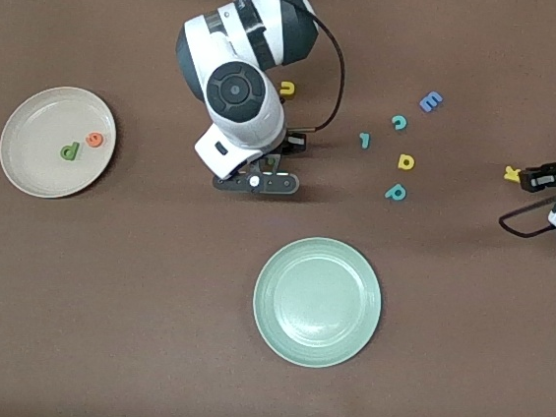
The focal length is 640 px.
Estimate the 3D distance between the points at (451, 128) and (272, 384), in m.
0.519
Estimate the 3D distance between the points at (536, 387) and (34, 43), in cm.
104.8
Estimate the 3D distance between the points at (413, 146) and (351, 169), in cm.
11.7
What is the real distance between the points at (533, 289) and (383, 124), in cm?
37.0
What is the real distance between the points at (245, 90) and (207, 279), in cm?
42.1
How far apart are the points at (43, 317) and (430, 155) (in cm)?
68.5
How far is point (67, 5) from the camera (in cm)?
121.0
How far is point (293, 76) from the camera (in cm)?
116.3
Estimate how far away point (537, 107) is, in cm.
114.0
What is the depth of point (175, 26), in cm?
119.4
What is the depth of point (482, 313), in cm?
102.7
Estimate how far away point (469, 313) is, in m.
1.026
